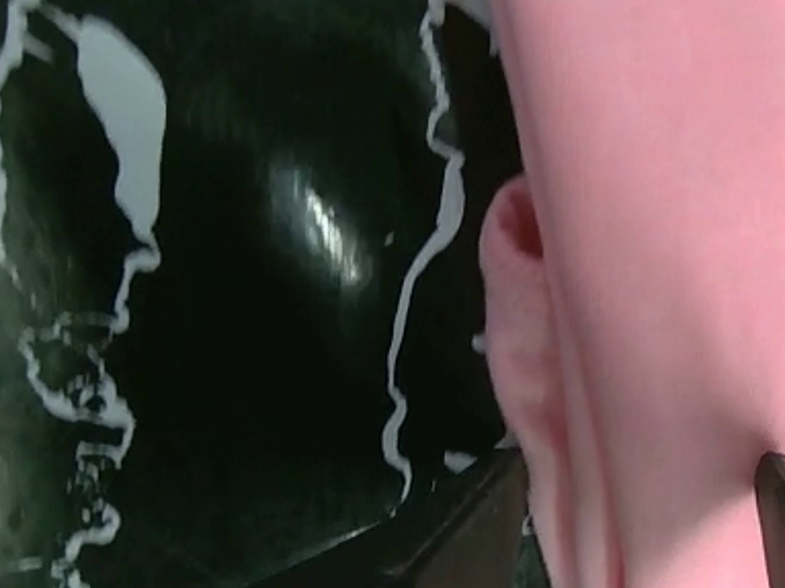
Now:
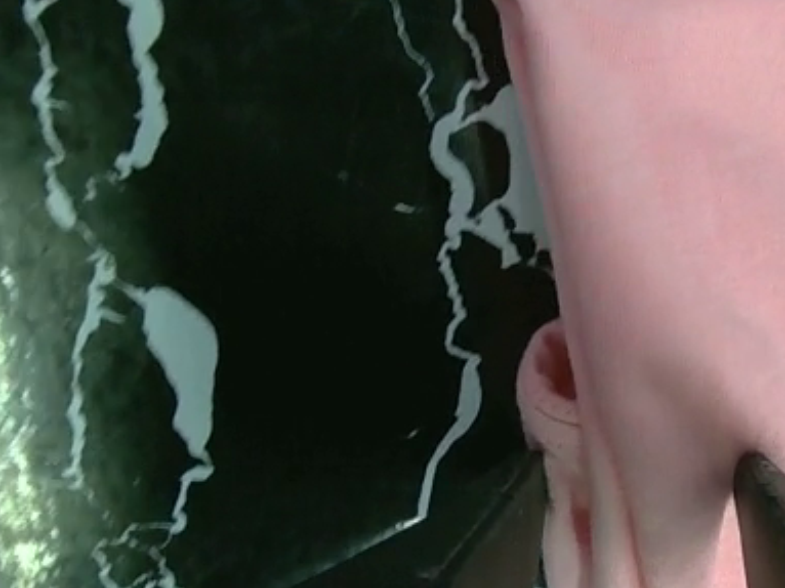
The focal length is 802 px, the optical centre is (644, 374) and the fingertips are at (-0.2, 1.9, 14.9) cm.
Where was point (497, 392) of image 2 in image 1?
[480, 202]
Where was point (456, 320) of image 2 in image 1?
[438, 109]
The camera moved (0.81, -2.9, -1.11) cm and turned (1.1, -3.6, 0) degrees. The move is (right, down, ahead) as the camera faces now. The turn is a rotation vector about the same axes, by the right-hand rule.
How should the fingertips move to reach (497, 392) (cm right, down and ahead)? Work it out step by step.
Same point in image 1: (480, 202)
Lens distortion: small
With the camera's turn undone = (480, 202) rotated by (-1.1, 3.6, 0) degrees = (532, 220)
Shift in y = 220 − 392 = -172 px
Pixels from centre = 220 − 374 = -154 px
Depth = (focal length × move down − pixels from centre × move ahead) / shift = (802 × (-2.9) − (-154) × (-1.11)) / (-172) = (-2325.8 − 170.94) / (-172) = -2496.74 / (-172) = 14.5 cm
Right of the camera = (x − centre x) × depth / focal length = (497 − 644) × 14.5 / 802 = -2.7 cm
Down from the camera = (y − centre y) × depth / focal length = (392 − 374) × 14.5 / 802 = 0.3 cm
From the fingertips = (right, down, depth) − fingertips = (-2.7, 0.3, 14.5) − (-0.2, 1.9, 14.9) = (-2.5, -1.6, -0.4) cm
Would closing now pinch that exact spot? maybe
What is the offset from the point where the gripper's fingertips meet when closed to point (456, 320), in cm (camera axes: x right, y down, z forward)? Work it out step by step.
Same point in image 1: (438, 109)
Lens distortion: small
With the camera's turn undone = (438, 109) rotated by (-1.1, 3.6, 0) degrees = (492, 130)
Shift in y = 130 − 320 = -190 px
Pixels from centre = 130 − 374 = -244 px
Depth = (focal length × move down − pixels from centre × move ahead) / shift = (802 × (-2.9) − (-244) × (-1.11)) / (-190) = (-2325.8 − 270.84) / (-190) = -2596.64 / (-190) = 13.7 cm
Right of the camera = (x − centre x) × depth / focal length = (456 − 644) × 13.7 / 802 = -3.2 cm
Down from the camera = (y − centre y) × depth / focal length = (320 − 374) × 13.7 / 802 = -0.9 cm
From the fingertips = (right, down, depth) − fingertips = (-3.2, -0.9, 13.7) − (-0.2, 1.9, 14.9) = (-3.0, -2.8, -1.2) cm
Would closing now pinch that exact spot? no
